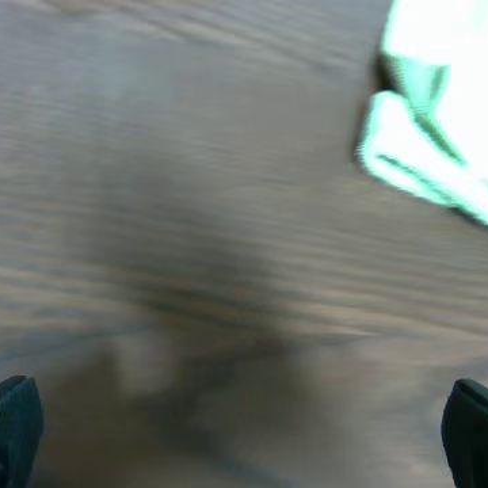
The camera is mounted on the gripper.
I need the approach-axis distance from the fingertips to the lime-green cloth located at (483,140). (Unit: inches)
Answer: 9.2 inches
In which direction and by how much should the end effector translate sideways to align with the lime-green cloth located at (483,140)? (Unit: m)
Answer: right 0.170 metres
